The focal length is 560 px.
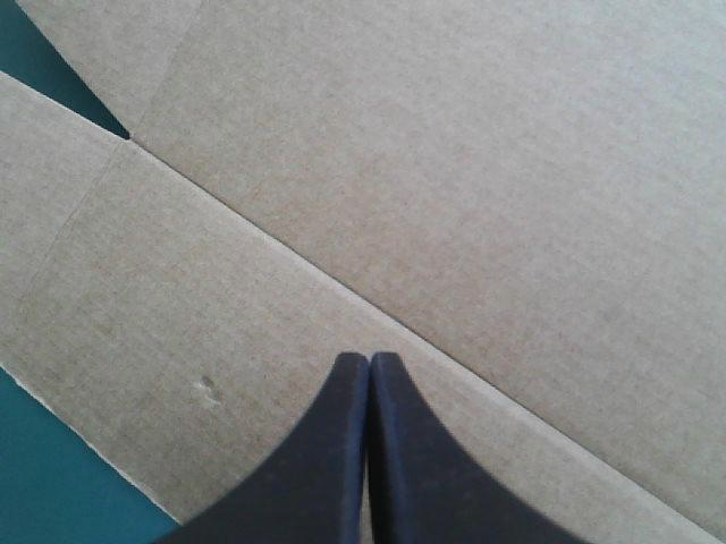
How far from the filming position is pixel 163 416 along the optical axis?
20.5 cm

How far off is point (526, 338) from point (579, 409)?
3.0 cm

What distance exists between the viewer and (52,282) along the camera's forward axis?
219 mm

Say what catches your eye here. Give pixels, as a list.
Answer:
- box [455,170]

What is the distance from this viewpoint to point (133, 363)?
0.211 m

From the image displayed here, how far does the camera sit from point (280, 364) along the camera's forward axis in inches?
8.22

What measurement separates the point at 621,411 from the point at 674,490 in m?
0.030

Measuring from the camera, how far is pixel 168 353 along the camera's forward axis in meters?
0.211

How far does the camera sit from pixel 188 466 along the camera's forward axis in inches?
7.88

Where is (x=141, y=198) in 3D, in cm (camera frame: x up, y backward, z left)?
(1.9, -22.6, 8.8)

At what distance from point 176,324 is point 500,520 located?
173 mm

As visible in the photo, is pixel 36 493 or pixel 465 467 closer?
pixel 465 467

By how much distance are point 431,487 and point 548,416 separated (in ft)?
0.473

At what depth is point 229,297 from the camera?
0.216 metres

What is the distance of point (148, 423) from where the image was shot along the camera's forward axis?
0.672ft

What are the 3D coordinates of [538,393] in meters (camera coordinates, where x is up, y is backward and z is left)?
(-0.053, -0.201, -0.063)

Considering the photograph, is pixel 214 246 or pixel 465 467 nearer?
pixel 465 467
